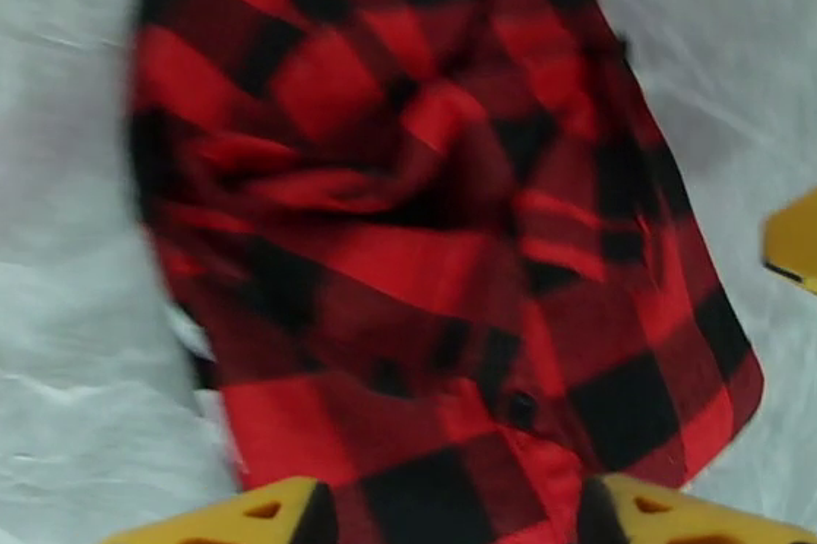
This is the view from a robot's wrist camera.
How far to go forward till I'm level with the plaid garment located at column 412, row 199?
15.0 centimetres

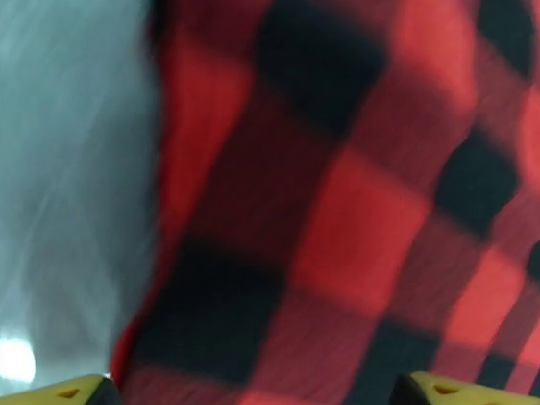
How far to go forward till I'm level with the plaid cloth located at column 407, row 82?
6.6 centimetres

